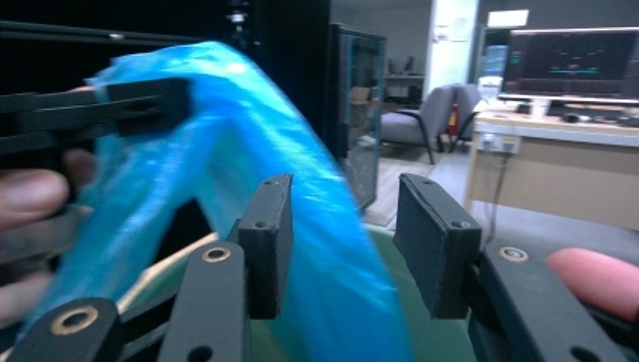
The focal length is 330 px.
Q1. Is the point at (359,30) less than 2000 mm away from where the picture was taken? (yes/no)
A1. yes

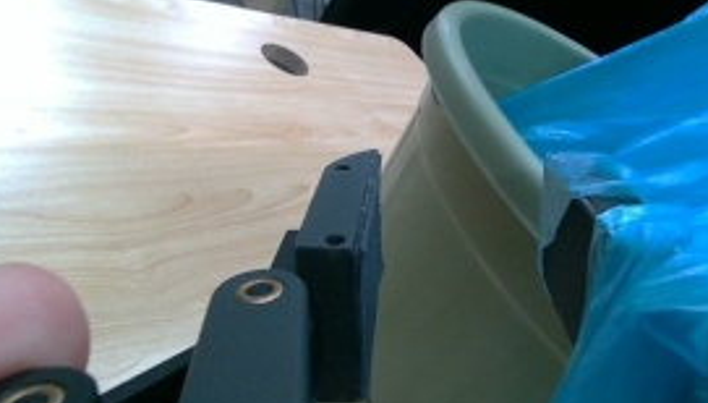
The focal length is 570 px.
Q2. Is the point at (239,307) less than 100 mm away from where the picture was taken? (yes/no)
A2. yes

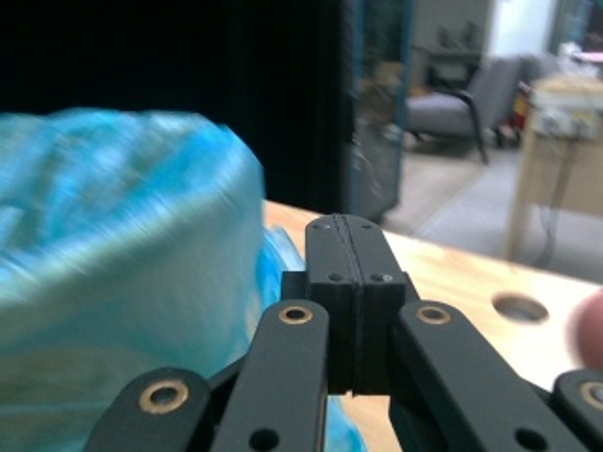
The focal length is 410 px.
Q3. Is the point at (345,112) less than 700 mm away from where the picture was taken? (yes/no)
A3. no

